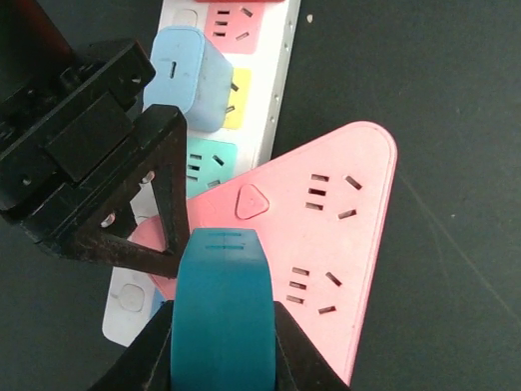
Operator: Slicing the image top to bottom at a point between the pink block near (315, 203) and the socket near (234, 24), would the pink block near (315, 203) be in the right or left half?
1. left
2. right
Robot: 2
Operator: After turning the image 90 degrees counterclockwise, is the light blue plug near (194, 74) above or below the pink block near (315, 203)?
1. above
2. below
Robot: 2
